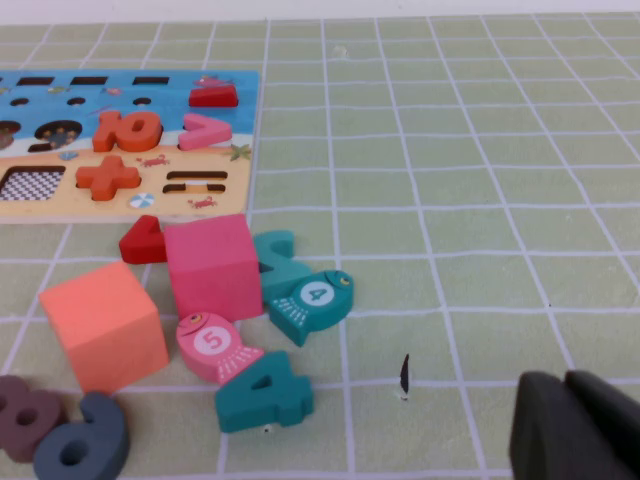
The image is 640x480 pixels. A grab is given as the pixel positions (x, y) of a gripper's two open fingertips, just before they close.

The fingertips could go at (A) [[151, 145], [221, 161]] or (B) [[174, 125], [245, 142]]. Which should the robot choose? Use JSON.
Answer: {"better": "B", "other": "slips"}

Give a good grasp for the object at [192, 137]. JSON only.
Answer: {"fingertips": [[177, 125], [241, 143]]}

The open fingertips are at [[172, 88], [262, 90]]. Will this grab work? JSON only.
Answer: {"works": false, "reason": "misses"}

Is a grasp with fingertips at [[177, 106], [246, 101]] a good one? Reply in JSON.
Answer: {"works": true}

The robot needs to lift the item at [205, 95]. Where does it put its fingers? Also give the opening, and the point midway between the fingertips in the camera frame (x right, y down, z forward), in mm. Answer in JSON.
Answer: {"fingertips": [[166, 100], [260, 105]], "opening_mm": 69, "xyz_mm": [-72, -105, 441]}

